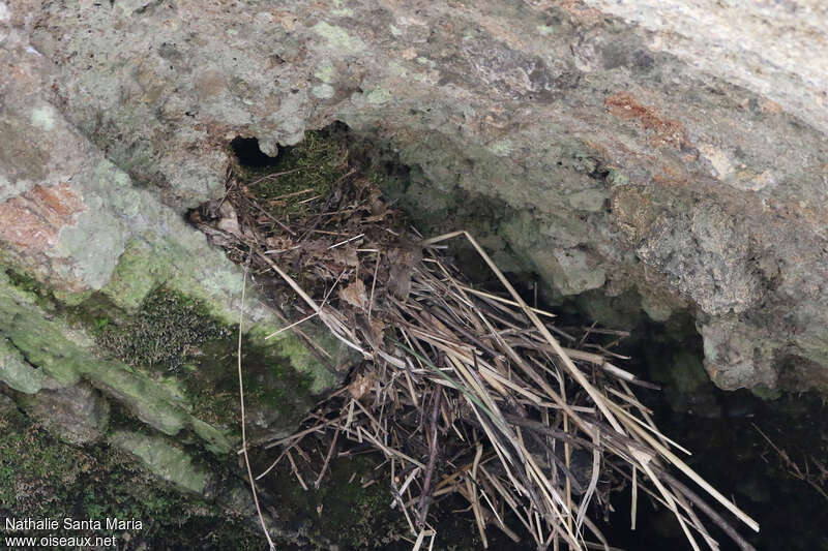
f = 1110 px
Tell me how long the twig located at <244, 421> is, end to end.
Estimated 200 mm.
